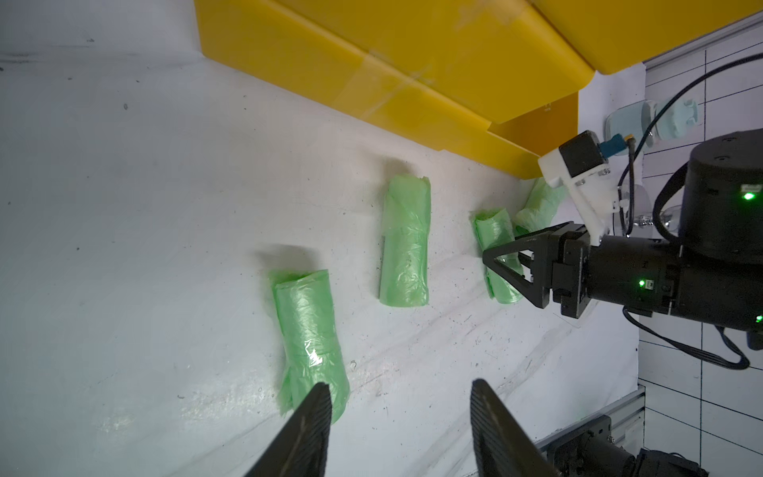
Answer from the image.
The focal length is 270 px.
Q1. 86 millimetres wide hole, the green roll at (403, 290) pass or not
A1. yes

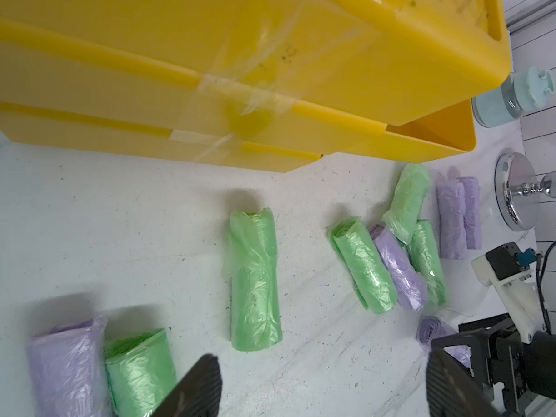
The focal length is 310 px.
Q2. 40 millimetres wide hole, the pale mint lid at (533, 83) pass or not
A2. no

